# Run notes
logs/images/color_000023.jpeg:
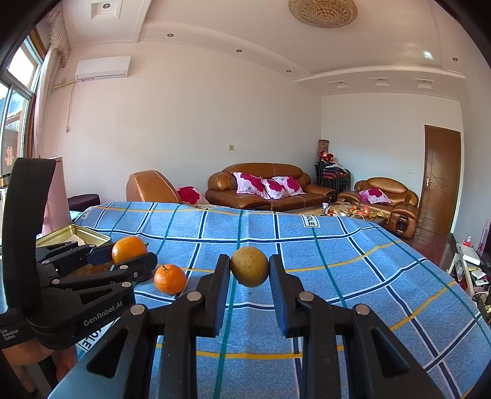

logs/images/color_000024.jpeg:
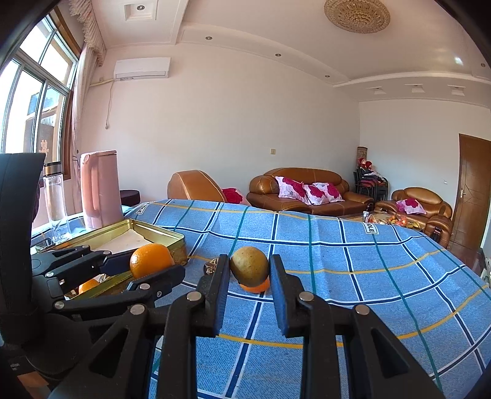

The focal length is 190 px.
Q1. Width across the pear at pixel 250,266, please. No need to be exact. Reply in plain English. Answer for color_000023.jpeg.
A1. The true width of the pear at pixel 250,266 is 23mm.

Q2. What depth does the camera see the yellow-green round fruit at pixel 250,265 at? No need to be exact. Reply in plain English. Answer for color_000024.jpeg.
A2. Seen from the camera, the yellow-green round fruit at pixel 250,265 lies at a depth of 110mm.

